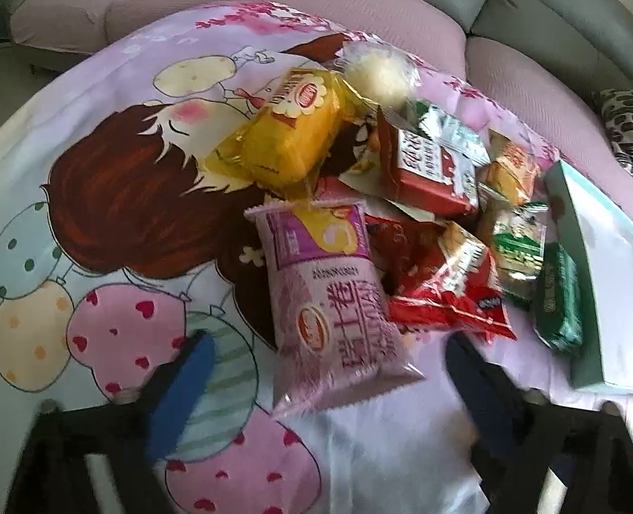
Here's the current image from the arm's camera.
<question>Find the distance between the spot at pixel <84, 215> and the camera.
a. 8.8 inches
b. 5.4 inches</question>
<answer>b</answer>
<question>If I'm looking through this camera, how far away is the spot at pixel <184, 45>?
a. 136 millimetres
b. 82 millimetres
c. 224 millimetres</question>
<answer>c</answer>
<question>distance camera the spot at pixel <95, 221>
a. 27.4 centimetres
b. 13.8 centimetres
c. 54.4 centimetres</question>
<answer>b</answer>
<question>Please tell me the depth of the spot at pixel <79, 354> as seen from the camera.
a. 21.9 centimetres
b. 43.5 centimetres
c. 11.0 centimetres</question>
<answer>c</answer>
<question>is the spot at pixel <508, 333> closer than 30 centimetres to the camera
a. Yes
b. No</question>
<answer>a</answer>
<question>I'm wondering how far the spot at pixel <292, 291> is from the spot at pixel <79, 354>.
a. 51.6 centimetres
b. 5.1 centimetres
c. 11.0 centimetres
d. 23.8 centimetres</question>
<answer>c</answer>
